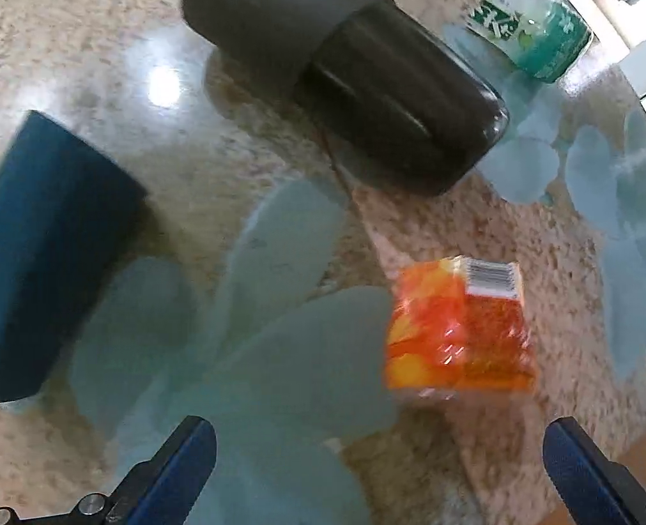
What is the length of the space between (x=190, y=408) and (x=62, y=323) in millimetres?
74

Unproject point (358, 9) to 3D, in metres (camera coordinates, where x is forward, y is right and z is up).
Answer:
(0.146, 0.010, 0.111)

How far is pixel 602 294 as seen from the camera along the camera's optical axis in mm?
209

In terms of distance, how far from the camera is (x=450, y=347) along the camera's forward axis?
0.13 metres

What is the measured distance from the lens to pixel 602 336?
0.661 feet

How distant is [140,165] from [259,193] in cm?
7.1

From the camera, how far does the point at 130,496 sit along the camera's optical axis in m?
0.07

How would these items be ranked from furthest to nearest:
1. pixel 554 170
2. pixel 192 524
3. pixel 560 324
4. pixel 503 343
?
pixel 554 170 → pixel 560 324 → pixel 192 524 → pixel 503 343

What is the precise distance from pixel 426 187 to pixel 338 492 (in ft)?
0.50

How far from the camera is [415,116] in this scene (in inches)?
6.08

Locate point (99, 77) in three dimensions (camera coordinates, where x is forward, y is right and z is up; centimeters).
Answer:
(20.8, -15.1, 12.4)

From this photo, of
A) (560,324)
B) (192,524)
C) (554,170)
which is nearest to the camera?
(192,524)

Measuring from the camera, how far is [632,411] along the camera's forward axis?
0.19 m

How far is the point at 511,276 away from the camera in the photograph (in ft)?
0.47

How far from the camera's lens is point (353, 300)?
0.624ft

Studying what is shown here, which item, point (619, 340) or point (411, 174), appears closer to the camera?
point (411, 174)

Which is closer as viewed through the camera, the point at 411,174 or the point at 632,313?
the point at 411,174

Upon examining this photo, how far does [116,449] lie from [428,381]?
15.4 cm

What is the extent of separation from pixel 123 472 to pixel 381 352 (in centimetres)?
14.6

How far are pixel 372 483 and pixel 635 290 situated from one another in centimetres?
22.3

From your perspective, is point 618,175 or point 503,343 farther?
point 618,175

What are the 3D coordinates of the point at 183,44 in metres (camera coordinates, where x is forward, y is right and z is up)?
(0.219, -0.096, 0.144)

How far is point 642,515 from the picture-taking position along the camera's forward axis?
0.05 meters
